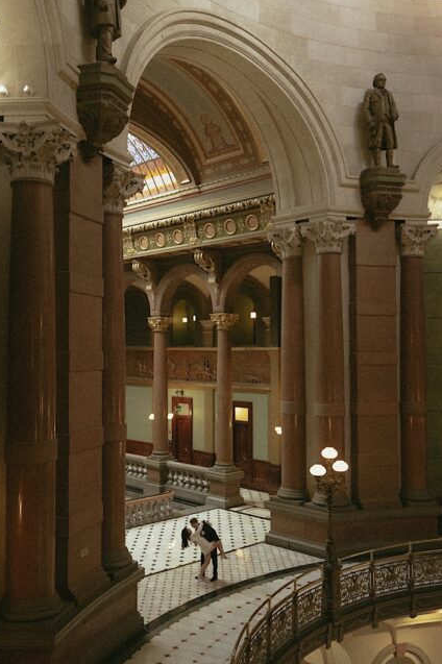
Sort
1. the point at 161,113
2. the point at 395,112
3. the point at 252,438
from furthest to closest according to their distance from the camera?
the point at 252,438 → the point at 161,113 → the point at 395,112

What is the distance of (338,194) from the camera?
12016mm

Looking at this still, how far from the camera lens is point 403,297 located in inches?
494

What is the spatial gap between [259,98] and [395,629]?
933 cm

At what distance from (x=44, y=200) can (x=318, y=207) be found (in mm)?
6451

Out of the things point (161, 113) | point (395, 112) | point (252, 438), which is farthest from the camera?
point (252, 438)

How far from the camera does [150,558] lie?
1171 centimetres

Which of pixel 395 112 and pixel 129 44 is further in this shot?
pixel 395 112

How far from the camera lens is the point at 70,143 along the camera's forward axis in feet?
23.1

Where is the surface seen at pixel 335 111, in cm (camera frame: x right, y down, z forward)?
(205, -399, 1198)

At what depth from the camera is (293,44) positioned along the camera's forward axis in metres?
11.5

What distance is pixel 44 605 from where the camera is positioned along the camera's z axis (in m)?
6.46

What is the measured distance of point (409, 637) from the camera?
11.0 m

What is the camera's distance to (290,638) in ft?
26.3

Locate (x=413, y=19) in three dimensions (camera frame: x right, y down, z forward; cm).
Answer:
(359, -586, 1252)

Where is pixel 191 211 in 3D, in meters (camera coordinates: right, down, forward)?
(-0.78, -3.13, 16.98)

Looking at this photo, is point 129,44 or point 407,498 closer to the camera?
point 129,44

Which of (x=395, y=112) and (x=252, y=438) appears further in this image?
(x=252, y=438)

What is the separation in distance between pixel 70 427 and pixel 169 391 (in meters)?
17.6

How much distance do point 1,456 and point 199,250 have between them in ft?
37.3

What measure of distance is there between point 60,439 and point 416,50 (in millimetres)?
9969

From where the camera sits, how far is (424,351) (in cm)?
1263

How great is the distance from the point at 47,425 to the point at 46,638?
2036 millimetres
